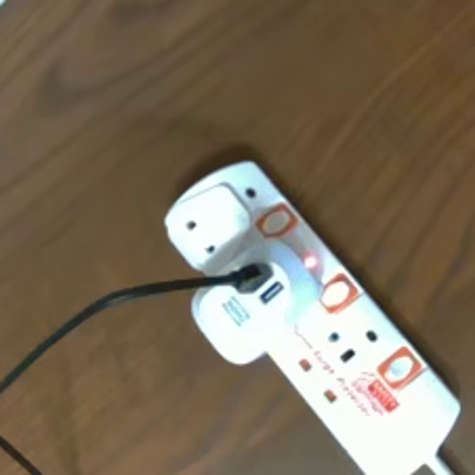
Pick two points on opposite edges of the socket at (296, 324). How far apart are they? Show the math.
Real size ≈ 20.4 cm
Opposite edges: (183, 196), (419, 465)
Size in the image = √((419 − 183)² + (465 − 196)²) = 358 px
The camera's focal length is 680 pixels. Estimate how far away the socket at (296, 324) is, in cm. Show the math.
Depth = focal length × real size / size in the image = 680 × 20.4 / 358 = 38.7 cm
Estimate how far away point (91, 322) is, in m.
0.46
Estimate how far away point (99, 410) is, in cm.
45.4
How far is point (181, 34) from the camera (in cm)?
44.6
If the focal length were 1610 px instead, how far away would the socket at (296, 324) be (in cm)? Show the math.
Depth = focal length × real size / size in the image = 1610 × 20.4 / 358 = 91.7 cm
